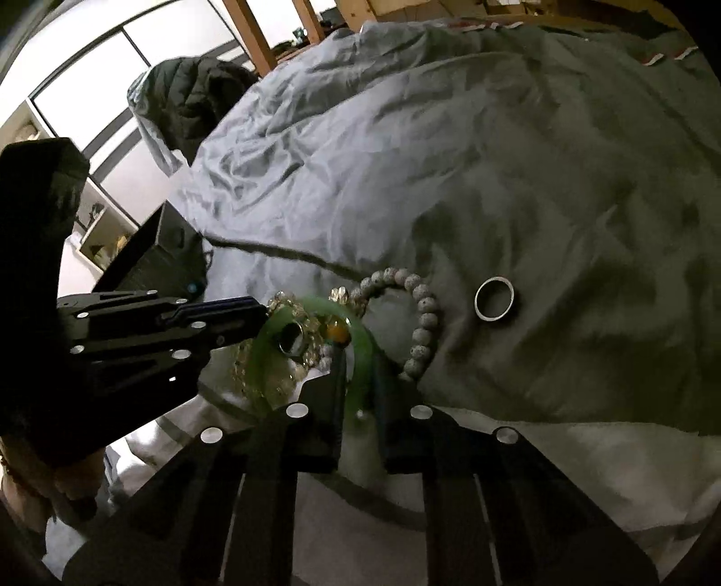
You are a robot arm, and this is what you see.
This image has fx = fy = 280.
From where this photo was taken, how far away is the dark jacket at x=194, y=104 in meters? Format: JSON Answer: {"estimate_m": 0.876}
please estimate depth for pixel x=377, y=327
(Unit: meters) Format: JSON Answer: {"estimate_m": 0.134}
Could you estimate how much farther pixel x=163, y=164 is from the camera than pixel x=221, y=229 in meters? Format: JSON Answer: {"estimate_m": 0.829}
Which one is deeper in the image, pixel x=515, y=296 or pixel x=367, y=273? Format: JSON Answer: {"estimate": "pixel x=367, y=273"}
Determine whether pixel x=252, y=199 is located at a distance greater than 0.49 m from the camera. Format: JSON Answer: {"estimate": false}
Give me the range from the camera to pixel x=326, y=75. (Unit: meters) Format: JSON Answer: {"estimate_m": 0.257}
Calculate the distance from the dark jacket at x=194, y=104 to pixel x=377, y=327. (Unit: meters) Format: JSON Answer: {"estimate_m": 1.367}
